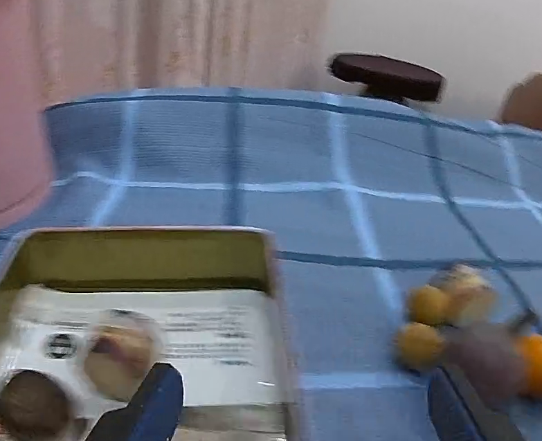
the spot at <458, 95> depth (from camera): 239.9 cm.
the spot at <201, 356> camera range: 21.4 cm.
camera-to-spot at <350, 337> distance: 23.6 cm.
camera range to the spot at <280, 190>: 38.1 cm.
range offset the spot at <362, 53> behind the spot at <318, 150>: 208.5 cm.
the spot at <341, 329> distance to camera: 24.0 cm.
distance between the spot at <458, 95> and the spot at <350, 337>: 258.0 cm.
